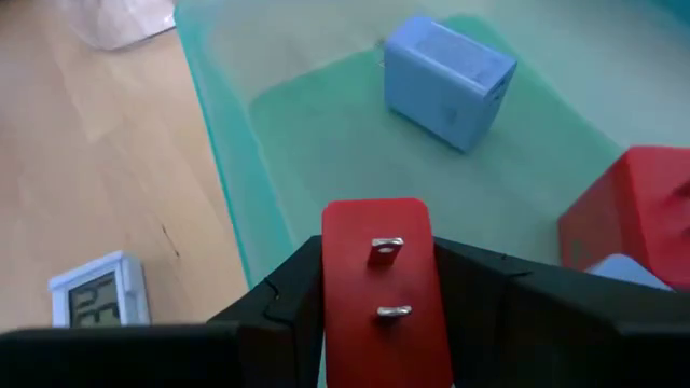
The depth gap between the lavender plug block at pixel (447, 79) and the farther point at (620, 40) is 2.2 inches.
